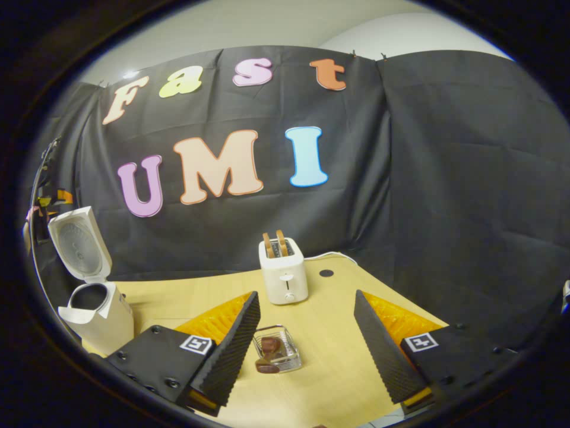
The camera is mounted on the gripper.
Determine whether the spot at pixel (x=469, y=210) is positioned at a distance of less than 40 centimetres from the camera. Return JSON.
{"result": false}
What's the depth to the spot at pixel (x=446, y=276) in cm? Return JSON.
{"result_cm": 57.8}
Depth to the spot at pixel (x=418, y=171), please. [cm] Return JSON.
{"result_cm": 71.0}
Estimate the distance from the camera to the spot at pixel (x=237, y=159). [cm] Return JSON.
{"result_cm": 77.0}
